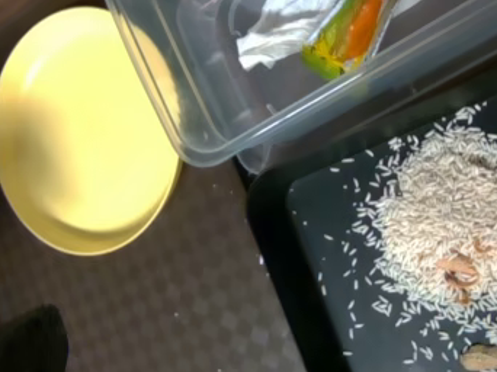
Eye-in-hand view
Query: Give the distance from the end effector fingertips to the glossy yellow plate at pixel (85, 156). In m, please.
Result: From the fingertips, the distance to the glossy yellow plate comes to 0.327m.
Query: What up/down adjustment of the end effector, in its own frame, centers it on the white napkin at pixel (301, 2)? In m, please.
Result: For the arm to point straight at the white napkin at pixel (301, 2), its up/down shift in the gripper's frame is 0.048m up.
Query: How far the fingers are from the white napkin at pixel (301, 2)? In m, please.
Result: Right now, the white napkin is 0.235m from the gripper tips.
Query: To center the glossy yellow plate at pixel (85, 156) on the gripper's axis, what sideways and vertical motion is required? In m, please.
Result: The in-plane displacement from the gripper axis to the glossy yellow plate at pixel (85, 156) amounts to 0.166m left and 0.070m down.
